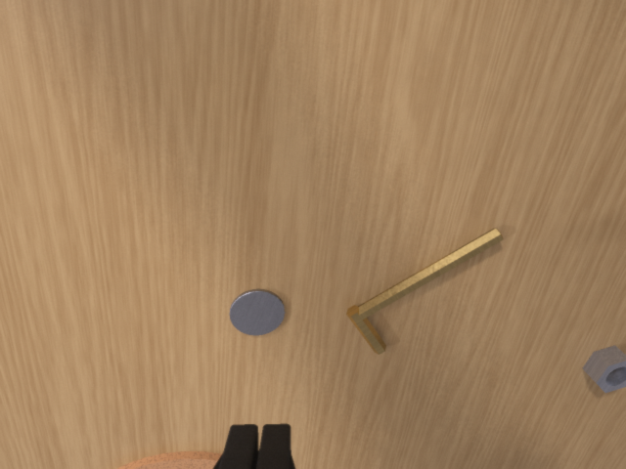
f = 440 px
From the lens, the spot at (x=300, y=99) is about 14.1 centimetres away.
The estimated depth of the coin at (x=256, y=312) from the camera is 17.5 centimetres.
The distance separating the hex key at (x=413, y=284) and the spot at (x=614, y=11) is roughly 11.4 centimetres.
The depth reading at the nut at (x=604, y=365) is 21.1 centimetres.
